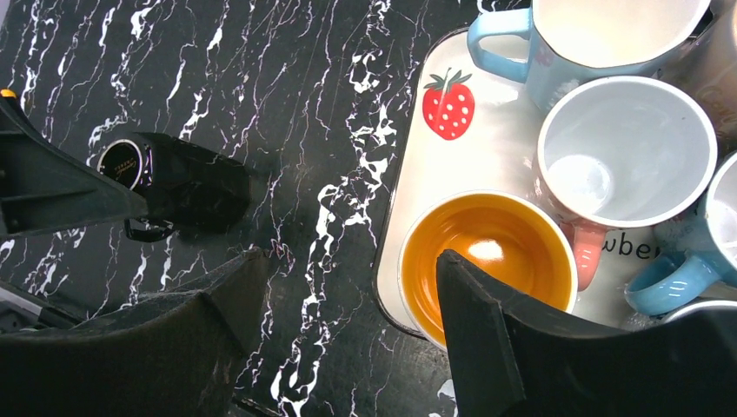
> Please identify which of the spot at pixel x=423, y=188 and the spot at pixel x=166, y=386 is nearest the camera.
spot at pixel x=166, y=386
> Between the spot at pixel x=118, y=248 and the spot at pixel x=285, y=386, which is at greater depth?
spot at pixel x=118, y=248
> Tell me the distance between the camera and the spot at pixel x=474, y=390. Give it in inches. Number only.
3.8
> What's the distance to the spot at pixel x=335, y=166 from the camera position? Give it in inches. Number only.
14.0
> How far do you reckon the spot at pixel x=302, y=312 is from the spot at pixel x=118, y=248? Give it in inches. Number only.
9.4
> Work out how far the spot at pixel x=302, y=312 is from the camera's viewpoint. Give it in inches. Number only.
13.6
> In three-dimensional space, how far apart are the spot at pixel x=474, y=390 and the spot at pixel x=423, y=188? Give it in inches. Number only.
9.4
